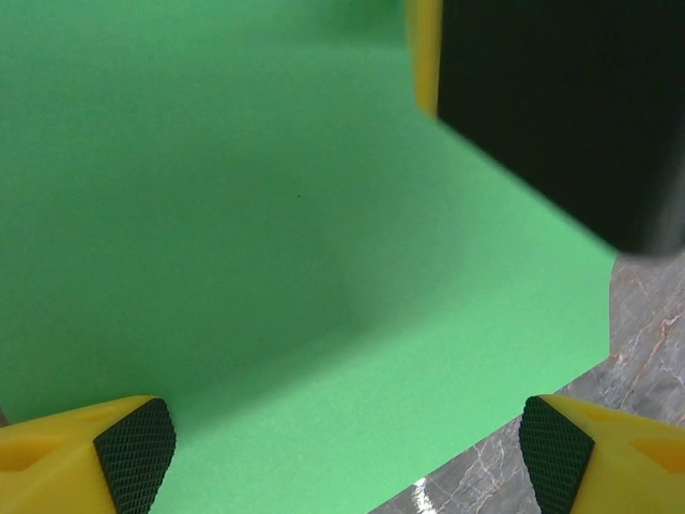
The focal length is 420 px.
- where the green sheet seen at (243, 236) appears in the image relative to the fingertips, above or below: above
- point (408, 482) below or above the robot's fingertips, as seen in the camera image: below
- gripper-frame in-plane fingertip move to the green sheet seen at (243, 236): left: 0.02 m and up: 0.04 m
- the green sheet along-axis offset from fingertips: 0.02 m
